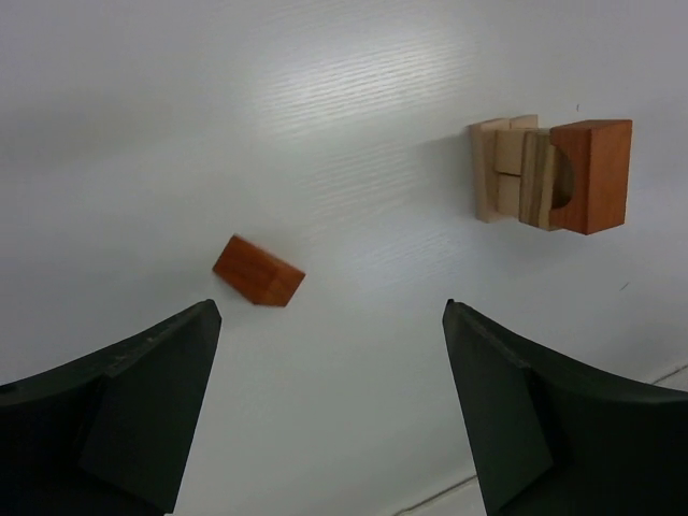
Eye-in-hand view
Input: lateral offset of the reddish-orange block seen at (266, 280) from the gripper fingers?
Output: Taken left-right from the claw, the reddish-orange block seen at (266, 280) is located 45 mm to the left.
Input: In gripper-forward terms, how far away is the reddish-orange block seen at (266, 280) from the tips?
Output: For the fingertips to be even with the reddish-orange block seen at (266, 280), the arm must advance 81 mm.
